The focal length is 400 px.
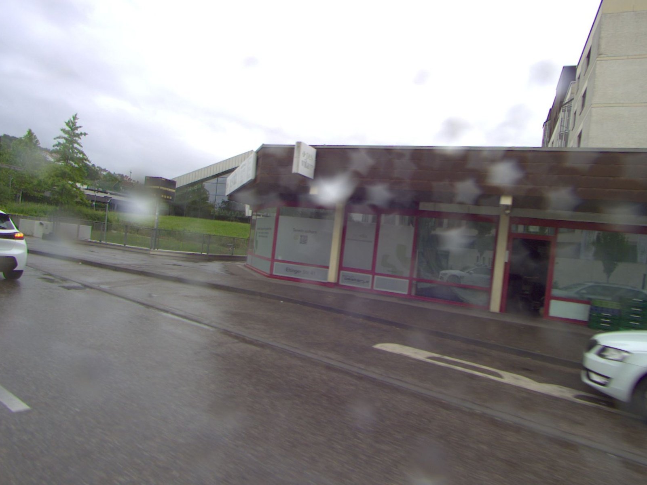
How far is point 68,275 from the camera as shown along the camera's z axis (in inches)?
418

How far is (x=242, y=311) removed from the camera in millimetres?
8220

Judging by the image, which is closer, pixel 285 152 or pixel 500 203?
pixel 500 203

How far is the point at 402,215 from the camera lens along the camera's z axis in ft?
41.0

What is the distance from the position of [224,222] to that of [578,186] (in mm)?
62744

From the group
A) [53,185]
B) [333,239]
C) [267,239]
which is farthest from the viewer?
[53,185]

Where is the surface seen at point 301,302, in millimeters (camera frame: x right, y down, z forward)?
(-502, 1360, 9473)

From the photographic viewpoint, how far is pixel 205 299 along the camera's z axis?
8.97 meters

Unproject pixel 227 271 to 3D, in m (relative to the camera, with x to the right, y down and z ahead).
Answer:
(-3.69, 1.08, 15.65)

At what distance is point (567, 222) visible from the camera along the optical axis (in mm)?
10563

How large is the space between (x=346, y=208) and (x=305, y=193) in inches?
57.8

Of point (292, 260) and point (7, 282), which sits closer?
point (7, 282)

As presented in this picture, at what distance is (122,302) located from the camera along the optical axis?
807cm

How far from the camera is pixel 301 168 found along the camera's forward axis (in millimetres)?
10548

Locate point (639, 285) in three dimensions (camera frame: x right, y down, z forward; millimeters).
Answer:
(8193, 1079, 9833)

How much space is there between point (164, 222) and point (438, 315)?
5989 cm

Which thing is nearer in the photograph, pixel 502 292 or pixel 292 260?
pixel 502 292

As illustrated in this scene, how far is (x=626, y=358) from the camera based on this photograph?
4.50 metres

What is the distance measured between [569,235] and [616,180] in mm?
2645

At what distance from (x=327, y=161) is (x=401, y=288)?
442 centimetres

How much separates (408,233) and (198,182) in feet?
239

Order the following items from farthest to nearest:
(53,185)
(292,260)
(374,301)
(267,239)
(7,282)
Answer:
1. (53,185)
2. (267,239)
3. (292,260)
4. (374,301)
5. (7,282)

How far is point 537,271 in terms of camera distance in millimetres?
13973
